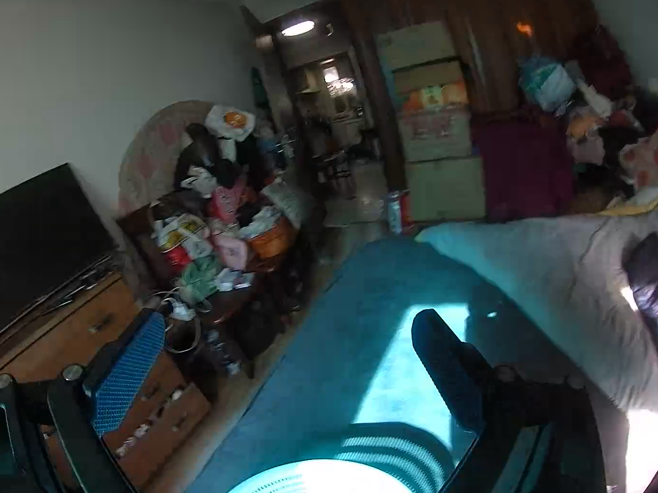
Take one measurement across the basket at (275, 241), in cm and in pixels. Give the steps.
Actual size ~ 28.4 cm
Edge pixels: (256, 253), (292, 227)
Size in pixels = sqrt((292 - 256)**2 + (253 - 227)**2) = 44 px
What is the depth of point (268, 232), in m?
1.715
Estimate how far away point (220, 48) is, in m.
2.085
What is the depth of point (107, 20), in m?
1.217
